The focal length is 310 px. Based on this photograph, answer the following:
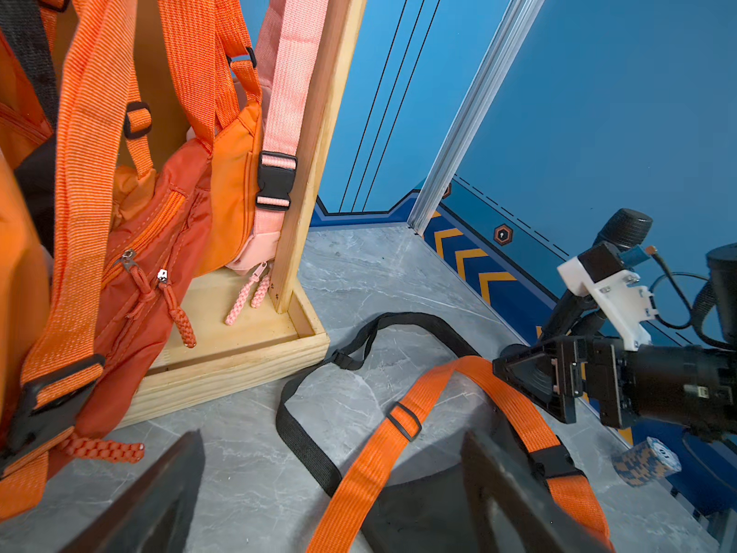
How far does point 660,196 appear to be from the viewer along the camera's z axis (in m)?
0.556

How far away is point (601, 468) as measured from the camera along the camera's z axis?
0.496 metres

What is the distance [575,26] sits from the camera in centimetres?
60.3

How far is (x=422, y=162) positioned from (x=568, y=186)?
314 millimetres

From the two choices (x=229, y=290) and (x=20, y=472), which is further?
(x=229, y=290)

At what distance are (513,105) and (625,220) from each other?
1.281 ft

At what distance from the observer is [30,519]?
8.80 inches

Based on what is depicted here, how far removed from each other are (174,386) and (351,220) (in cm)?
56.3

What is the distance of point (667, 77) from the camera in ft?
1.744

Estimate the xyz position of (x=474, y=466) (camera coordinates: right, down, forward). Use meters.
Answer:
(0.029, 0.050, 0.091)

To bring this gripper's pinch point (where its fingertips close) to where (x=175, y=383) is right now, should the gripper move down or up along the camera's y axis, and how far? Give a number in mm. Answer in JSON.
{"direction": "down", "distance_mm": 51}

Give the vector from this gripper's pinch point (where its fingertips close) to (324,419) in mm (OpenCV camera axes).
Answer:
(-47, 116, 286)

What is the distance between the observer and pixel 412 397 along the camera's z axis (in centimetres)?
45.0

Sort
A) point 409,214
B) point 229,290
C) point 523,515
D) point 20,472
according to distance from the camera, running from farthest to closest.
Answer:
point 409,214, point 229,290, point 20,472, point 523,515

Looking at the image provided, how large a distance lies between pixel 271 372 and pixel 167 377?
0.376 ft

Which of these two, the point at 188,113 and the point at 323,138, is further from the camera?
the point at 323,138

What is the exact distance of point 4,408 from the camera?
0.129 meters

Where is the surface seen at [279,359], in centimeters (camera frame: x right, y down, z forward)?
(-10.9, 9.3, 36.4)

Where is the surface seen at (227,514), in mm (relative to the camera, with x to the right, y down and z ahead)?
(-132, 208, 279)

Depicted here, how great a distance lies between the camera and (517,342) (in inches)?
25.59

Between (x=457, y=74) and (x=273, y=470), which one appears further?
(x=457, y=74)

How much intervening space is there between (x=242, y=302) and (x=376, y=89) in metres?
0.452

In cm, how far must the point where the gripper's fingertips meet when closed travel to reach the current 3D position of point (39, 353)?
15.9

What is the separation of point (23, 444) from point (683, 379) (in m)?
0.430

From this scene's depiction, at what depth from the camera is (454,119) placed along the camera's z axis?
30.25 inches

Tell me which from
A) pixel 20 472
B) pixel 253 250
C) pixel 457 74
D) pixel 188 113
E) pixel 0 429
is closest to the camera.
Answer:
pixel 0 429

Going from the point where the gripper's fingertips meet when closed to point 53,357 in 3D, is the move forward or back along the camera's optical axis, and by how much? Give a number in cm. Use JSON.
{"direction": "forward", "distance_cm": 5.2}
